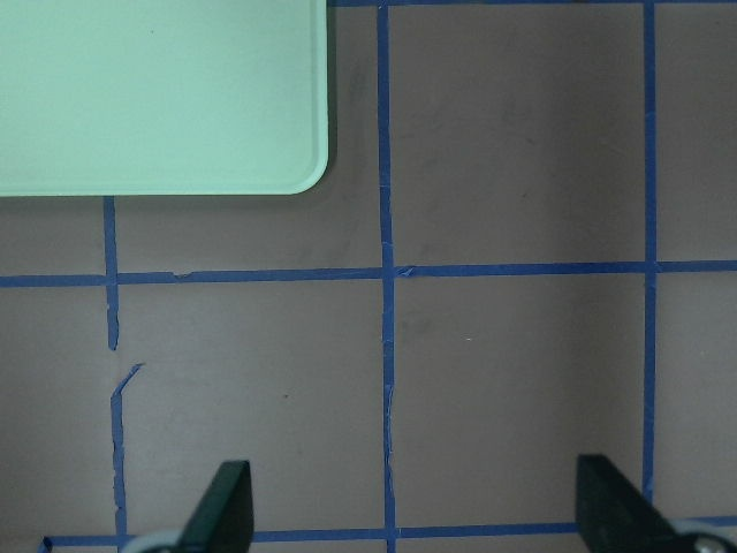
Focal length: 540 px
1. Measure how far the spot at pixel (48, 281) and the spot at pixel (127, 149) are from each other. (Unit: inches)
Around 5.4 inches.
2. For the log: distance between the spot at pixel (59, 119) and the spot at pixel (415, 169)? (Unit: inches)
Around 12.3 inches.
3. Need depth of the spot at pixel (415, 169) from the camera. (Unit: inches)
Around 18.7 inches.
4. Could you estimate how far the spot at pixel (58, 277) is from the camera? (Unit: inches)
Around 18.7 inches.
